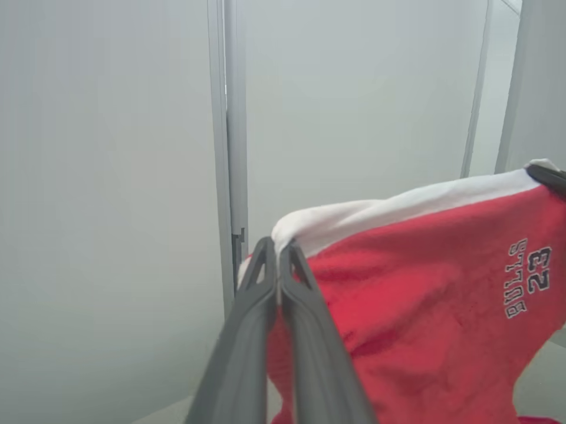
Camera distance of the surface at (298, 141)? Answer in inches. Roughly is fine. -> Estimated at 27 inches.
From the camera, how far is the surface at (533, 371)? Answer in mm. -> 423 millimetres from the camera.
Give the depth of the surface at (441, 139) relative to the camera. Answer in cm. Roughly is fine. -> Around 103 centimetres.
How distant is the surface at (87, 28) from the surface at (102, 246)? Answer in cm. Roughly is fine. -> I get 34 centimetres.
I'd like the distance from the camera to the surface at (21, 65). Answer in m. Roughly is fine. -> Around 0.39 metres.
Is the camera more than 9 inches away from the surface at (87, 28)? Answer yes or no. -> Yes.
